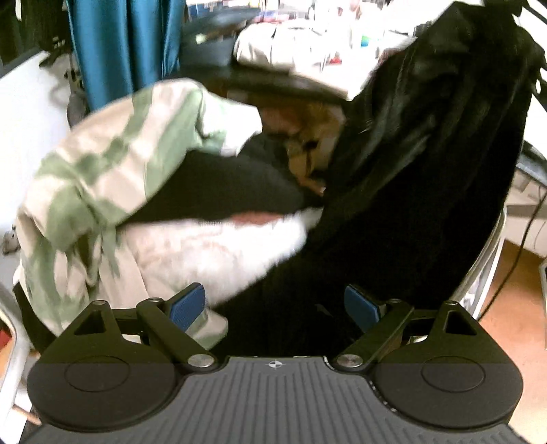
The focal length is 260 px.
Operator: Out of the point at [420, 321] and the point at [273, 427], which is closer in?
Robot: The point at [273, 427].
Operator: Please report the distance between the lens and the point at [126, 212]. In inches, please. A rough figure will do.
Robot: 10 in.
Operator: I'd like the distance from the camera to the point at [132, 37]. In inches, please. A rough figure will do.
Robot: 16 in.
